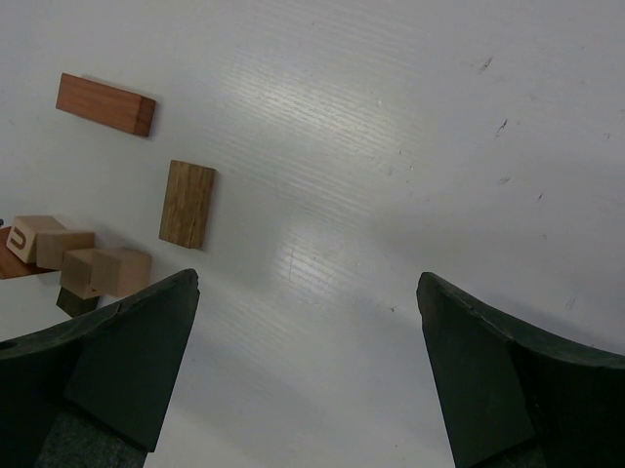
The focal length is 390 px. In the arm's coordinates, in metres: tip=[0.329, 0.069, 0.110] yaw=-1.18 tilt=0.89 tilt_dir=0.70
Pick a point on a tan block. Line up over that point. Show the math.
Tan block: at (26, 226)
Where the gripper would land: (369, 255)
Error right in the picture ≈ -0.279 m
Error up in the picture ≈ 0.016 m
Picture right, in the arm's axes = (cos(yaw), sin(yaw)) = (cos(-1.18), sin(-1.18)) = (0.381, -0.925)
Picture up, in the arm's axes = (-sin(yaw), cos(yaw)) = (0.925, 0.381)
Move = error right × picture right + error up × picture up = -0.279 × (0.381, -0.925) + 0.016 × (0.925, 0.381) = (-0.091, 0.264) m
Target = tip + move = (0.329, 0.069) + (-0.091, 0.264) = (0.238, 0.333) m
Distance to move = √((-0.091)² + 0.264²) = 0.279 m
Lined up before moving (within 0.02 m)? 0.279 ≥ 0.02, so no
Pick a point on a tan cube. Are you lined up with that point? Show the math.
Tan cube: at (120, 273)
Where the gripper would land: (369, 255)
Error right in the picture ≈ -0.178 m
Error up in the picture ≈ -0.017 m
Picture right, in the arm's axes = (cos(yaw), sin(yaw)) = (cos(-1.18), sin(-1.18)) = (0.381, -0.925)
Picture up, in the arm's axes = (-sin(yaw), cos(yaw)) = (0.925, 0.381)
Move = error right × picture right + error up × picture up = -0.178 × (0.381, -0.925) + (-0.017) × (0.925, 0.381) = (-0.084, 0.158) m
Target = tip + move = (0.329, 0.069) + (-0.084, 0.158) = (0.245, 0.227) m
Distance to move = √((-0.084)² + 0.158²) = 0.179 m
Lined up (within 0.02 m)? 0.179 ≥ 0.02, so no
